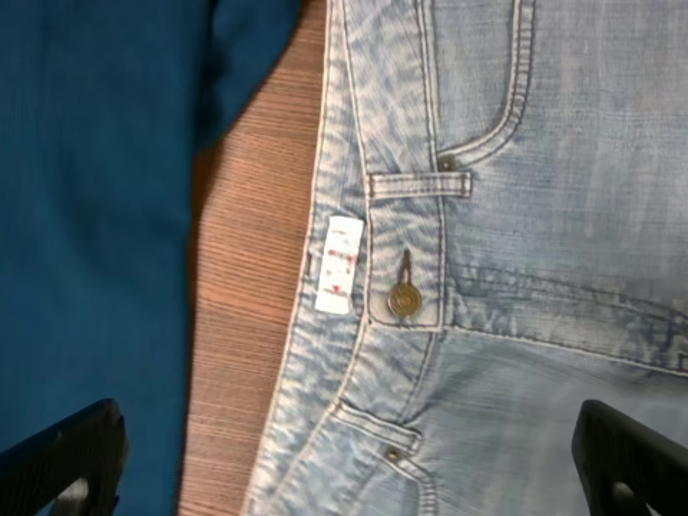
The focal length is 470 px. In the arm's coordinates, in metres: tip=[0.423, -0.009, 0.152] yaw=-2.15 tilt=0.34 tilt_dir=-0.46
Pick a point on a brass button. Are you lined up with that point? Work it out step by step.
Brass button: pixel (404, 300)
Going straight down, the gripper lands at: (364, 289)
Error right in the picture ≈ 0.021 m
Error up in the picture ≈ -0.005 m
Picture right, in the arm's axes = (cos(yaw), sin(yaw)) = (cos(-2.15), sin(-2.15)) = (-0.547, -0.837)
Picture up, in the arm's axes = (-sin(yaw), cos(yaw)) = (0.837, -0.547)
Move = error right · picture right + error up · picture up = 0.021 · (-0.547, -0.837) + (-0.005) · (0.837, -0.547) = (-0.016, -0.015) m
Goal = tip + move = (0.423, -0.009) + (-0.016, -0.015) = (0.407, -0.024) m
Distance to move = √((-0.016)² + (-0.015)²) = 0.022 m
Lined up (within 0.02 m)? 0.022 ≥ 0.02, so no
